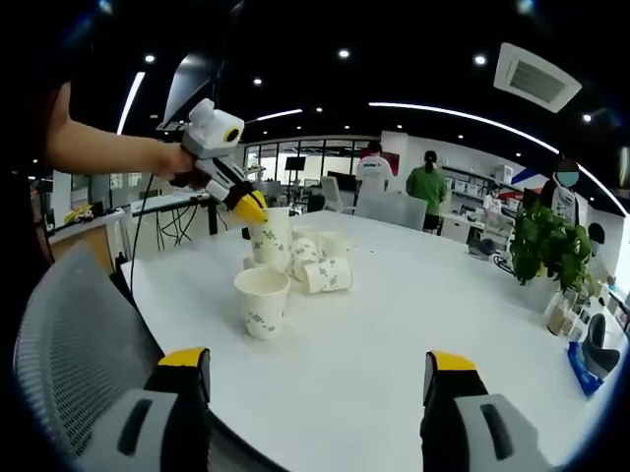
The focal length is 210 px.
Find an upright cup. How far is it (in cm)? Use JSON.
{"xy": [261, 300], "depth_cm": 23.2}
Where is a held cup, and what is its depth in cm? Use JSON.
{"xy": [270, 241], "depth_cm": 30.4}
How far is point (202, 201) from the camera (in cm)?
54.3
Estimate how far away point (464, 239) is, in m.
2.275
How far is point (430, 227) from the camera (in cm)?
229.8
